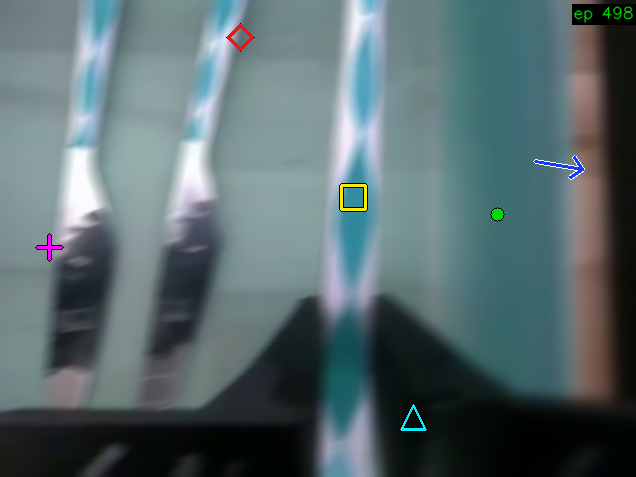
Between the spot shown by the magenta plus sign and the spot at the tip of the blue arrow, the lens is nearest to the spot shown by the magenta plus sign.
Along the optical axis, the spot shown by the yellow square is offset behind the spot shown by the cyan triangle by three centimetres.
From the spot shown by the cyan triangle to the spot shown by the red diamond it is fourteen centimetres.
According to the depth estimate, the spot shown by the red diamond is sixteen centimetres from the camera.
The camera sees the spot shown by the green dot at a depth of seventeen centimetres.
